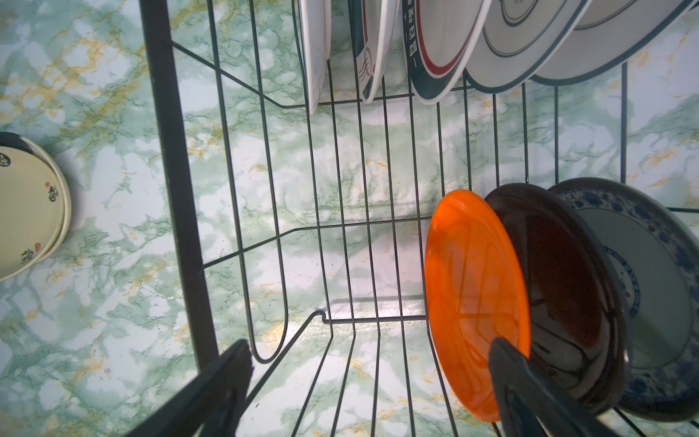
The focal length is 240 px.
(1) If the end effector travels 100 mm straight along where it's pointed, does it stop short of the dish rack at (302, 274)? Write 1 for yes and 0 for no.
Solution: 1
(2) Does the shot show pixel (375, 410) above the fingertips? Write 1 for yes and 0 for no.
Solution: 0.
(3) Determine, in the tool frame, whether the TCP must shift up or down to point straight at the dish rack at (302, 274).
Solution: Shift down.
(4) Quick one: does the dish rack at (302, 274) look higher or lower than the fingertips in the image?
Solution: The dish rack at (302, 274) is higher in the image.
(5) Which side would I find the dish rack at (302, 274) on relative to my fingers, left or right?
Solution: Confirmed: left.
